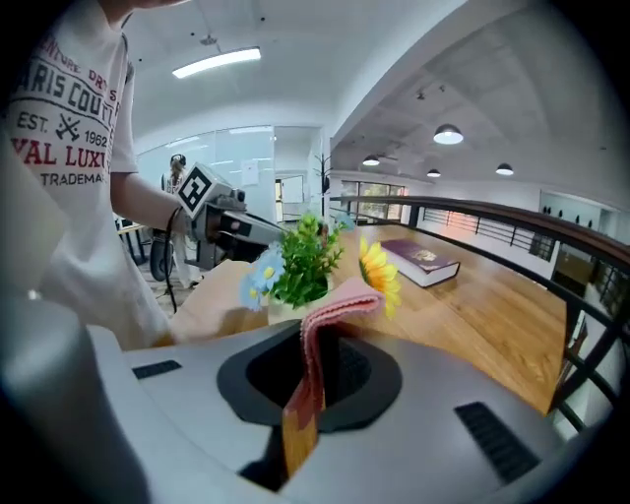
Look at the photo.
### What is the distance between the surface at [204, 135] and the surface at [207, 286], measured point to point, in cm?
roughly 339 centimeters

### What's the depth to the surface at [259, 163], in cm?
Depth: 247 centimeters.

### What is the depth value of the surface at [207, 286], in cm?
It's 32 centimeters away.

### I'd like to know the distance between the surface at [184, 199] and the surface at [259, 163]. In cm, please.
~287 centimeters

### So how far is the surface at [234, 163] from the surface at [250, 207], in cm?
It comes to 88 centimeters.

